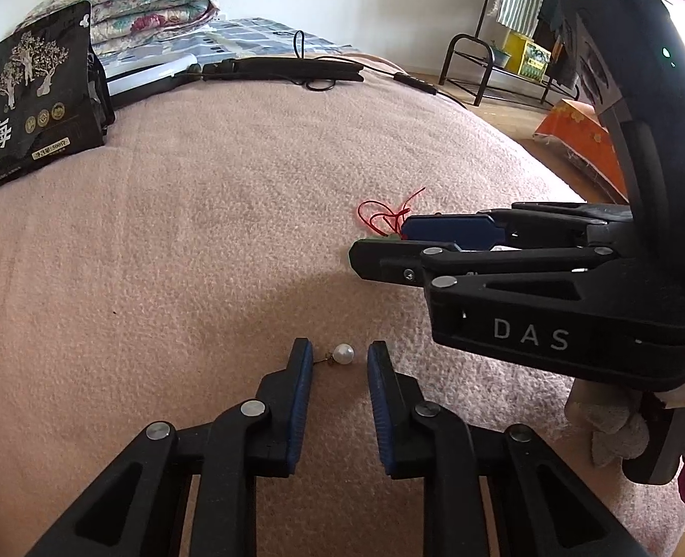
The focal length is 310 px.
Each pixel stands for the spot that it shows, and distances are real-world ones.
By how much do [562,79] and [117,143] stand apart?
8.888 ft

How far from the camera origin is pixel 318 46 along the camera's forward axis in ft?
1.88

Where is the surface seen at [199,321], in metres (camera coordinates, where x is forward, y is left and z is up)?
(0.126, 0.062, -0.019)

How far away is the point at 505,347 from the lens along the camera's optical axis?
2.78 inches

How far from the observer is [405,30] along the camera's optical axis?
1431 mm

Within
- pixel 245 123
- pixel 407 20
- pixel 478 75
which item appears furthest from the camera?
pixel 478 75

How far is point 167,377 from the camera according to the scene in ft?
0.35

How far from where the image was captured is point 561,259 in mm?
80

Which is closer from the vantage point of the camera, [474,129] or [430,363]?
[430,363]

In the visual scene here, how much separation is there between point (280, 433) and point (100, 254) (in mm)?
147

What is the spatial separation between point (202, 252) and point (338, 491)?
0.417 feet

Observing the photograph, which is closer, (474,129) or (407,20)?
(474,129)

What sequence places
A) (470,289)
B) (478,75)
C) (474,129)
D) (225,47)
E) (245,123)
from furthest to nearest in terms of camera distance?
(478,75) > (225,47) > (474,129) > (245,123) > (470,289)

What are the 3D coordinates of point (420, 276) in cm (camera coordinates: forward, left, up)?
(11.8, -3.0, 0.1)

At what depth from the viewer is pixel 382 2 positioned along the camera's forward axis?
4.036ft

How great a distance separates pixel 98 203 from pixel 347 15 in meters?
1.75

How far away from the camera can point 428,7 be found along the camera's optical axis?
1.33 meters

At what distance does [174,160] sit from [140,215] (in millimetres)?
64

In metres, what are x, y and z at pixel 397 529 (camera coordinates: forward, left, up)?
(0.085, -0.021, -0.092)

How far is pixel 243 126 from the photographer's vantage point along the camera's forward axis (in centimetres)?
24.1

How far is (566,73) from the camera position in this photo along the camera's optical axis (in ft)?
4.92

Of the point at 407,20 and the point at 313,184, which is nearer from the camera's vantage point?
the point at 313,184

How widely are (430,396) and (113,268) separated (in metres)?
0.17
